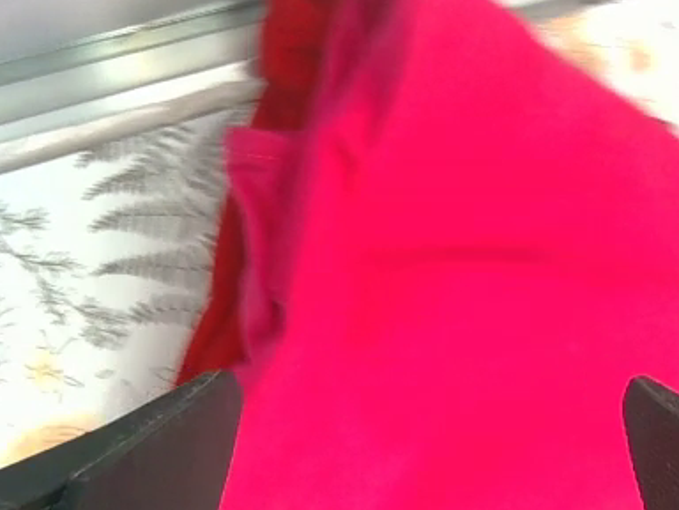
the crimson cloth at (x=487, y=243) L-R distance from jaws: right by 2.4 cm
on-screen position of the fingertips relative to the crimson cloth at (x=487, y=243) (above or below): below
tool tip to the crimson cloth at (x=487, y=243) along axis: 12.4 cm
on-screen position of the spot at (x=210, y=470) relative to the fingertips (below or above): below
